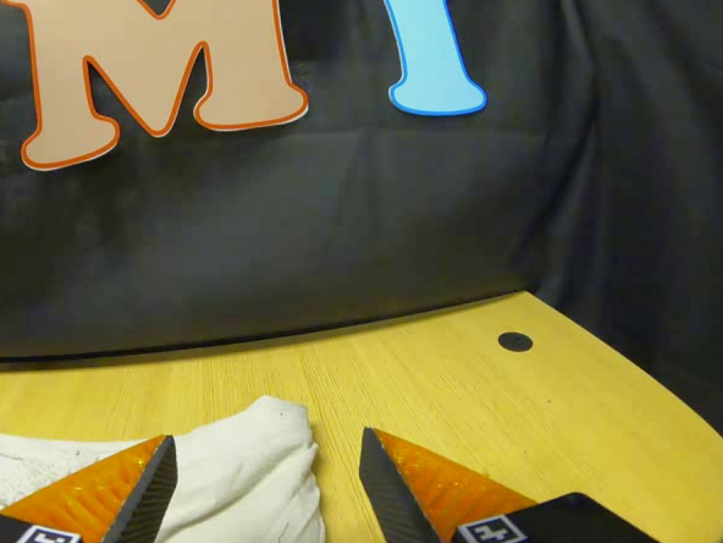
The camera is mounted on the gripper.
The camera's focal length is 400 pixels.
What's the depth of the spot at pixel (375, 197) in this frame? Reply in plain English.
Maybe 53.9cm.
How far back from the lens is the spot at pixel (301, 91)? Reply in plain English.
45.3cm from the camera.
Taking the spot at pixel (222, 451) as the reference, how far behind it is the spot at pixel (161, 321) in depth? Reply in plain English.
Looks like 20.4cm.
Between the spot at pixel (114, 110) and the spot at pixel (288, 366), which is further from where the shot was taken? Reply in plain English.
I think the spot at pixel (288, 366).
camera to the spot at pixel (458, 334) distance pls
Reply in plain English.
I'd estimate 61.3cm.
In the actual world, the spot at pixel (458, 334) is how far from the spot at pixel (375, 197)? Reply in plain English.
approx 27.6cm
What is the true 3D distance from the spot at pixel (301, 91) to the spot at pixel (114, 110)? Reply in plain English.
I get 23.6cm.
